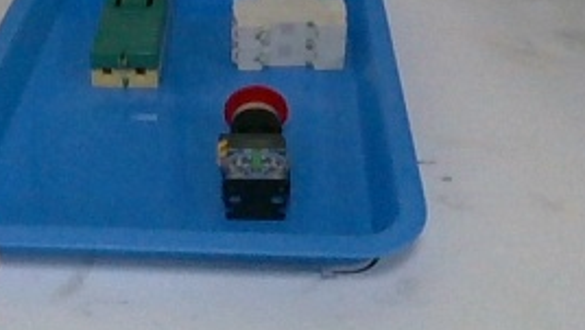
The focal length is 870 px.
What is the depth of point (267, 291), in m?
0.43
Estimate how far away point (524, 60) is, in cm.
61.3
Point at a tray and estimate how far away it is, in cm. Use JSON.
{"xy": [55, 158], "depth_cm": 50.9}
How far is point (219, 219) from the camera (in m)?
0.47
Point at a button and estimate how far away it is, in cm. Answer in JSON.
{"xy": [256, 149], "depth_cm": 47.1}
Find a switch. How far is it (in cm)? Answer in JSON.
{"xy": [129, 38], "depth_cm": 57.2}
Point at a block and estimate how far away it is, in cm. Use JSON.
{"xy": [287, 29], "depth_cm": 58.2}
